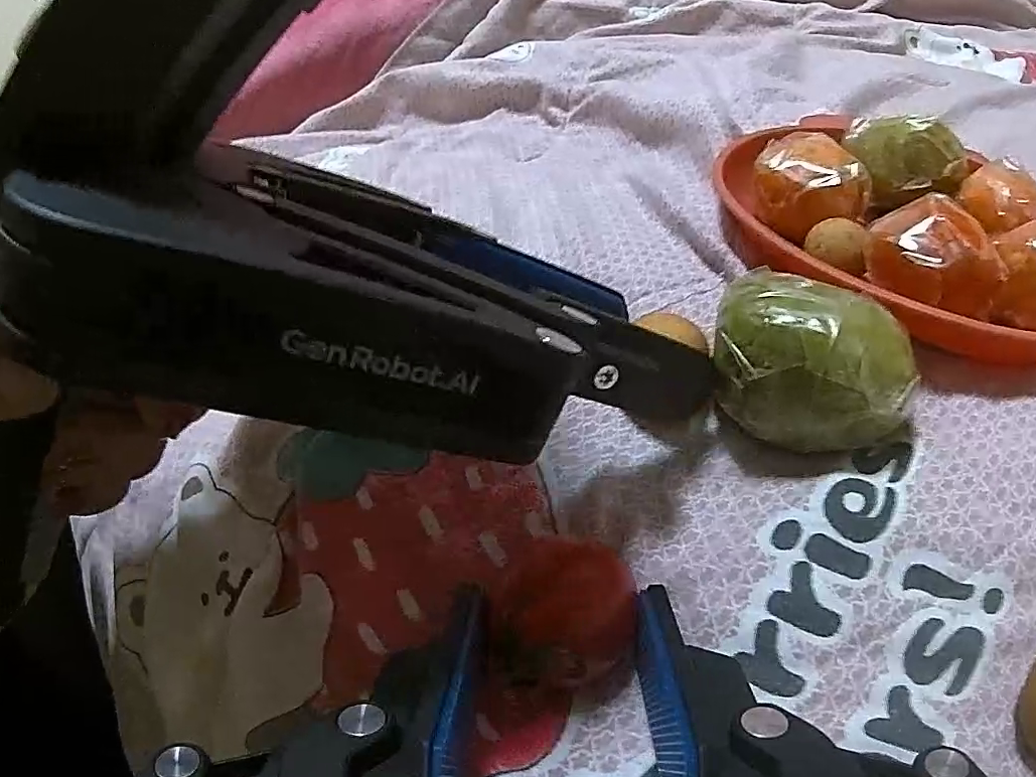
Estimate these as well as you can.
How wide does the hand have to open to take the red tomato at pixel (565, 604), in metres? 0.027 m
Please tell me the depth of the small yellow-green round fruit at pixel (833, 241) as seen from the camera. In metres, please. 0.170 m
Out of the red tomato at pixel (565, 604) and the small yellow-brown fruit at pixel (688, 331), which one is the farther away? the small yellow-brown fruit
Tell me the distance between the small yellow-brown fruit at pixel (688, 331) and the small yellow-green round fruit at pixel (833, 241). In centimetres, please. 6.6 cm
